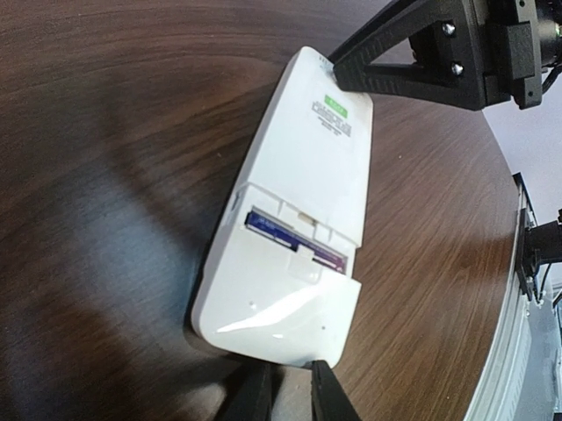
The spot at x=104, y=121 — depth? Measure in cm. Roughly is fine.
9
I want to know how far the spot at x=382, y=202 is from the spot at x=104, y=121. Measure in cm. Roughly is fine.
14
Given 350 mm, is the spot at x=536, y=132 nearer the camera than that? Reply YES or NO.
NO
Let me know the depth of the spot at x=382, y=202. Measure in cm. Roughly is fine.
16
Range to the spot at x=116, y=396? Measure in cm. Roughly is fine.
7
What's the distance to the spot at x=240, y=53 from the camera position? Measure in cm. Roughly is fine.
14
